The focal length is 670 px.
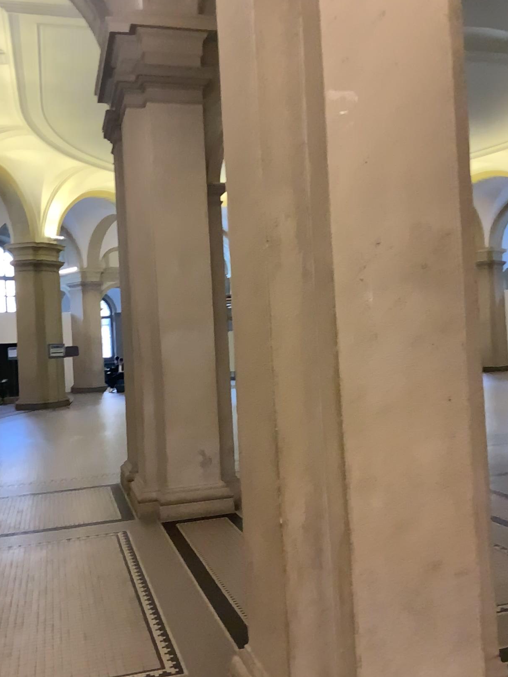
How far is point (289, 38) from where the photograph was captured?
8.22 feet

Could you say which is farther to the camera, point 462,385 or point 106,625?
point 106,625

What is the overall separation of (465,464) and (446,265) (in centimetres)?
75

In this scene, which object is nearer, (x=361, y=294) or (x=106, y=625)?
(x=361, y=294)

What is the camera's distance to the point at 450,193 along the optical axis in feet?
8.25

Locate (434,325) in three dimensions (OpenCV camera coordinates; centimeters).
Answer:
(67, -5, 249)

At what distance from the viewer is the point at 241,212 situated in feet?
8.63

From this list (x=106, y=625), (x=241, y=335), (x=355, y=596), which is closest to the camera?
(x=355, y=596)

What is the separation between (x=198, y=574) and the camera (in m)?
4.67

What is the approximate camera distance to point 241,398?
2795mm

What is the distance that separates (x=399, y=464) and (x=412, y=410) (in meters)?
0.20

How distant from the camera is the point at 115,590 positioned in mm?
4401

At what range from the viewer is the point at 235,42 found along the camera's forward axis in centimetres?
254

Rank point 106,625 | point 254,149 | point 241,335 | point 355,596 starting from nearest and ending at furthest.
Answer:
1. point 355,596
2. point 254,149
3. point 241,335
4. point 106,625

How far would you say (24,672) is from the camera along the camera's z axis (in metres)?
3.36

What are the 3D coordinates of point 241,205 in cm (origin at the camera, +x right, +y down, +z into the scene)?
(-5, -52, 263)

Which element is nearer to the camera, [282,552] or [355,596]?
[355,596]

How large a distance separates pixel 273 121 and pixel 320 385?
3.33ft

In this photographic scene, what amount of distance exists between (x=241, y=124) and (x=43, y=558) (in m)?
3.81

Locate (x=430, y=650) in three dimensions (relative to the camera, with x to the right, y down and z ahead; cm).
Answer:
(64, 113, 246)

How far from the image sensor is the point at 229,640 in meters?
3.74

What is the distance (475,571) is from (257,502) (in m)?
0.87

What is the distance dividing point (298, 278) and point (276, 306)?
0.46ft
